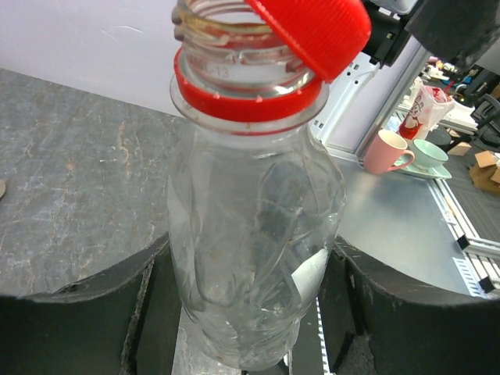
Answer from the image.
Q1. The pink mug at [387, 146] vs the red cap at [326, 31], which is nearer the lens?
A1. The red cap

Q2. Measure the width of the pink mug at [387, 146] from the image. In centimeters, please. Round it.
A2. Around 11 cm

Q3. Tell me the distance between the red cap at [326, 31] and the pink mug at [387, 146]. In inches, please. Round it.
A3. Around 32 in

